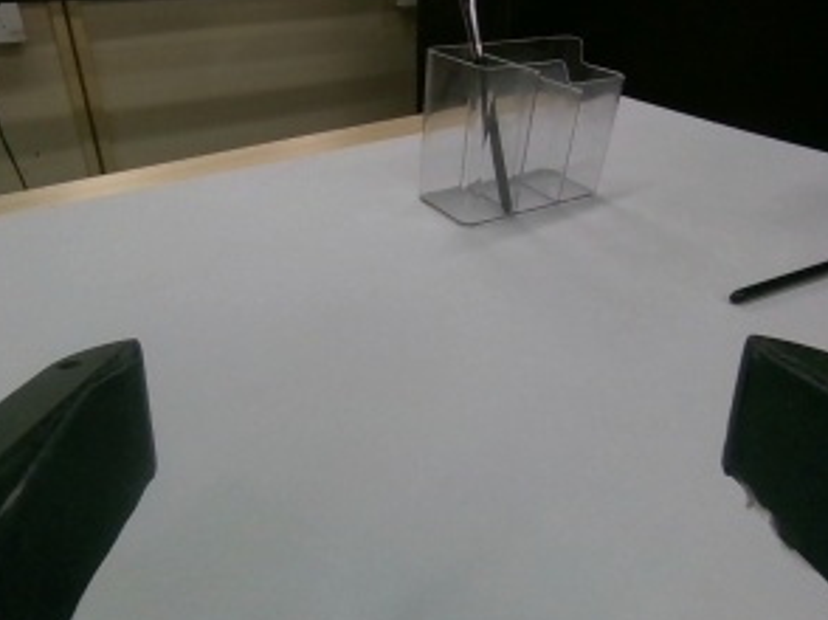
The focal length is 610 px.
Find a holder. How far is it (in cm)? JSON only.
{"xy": [519, 108], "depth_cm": 37.1}
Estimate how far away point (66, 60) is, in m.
1.275
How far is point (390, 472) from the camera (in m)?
0.230
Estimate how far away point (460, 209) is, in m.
0.399
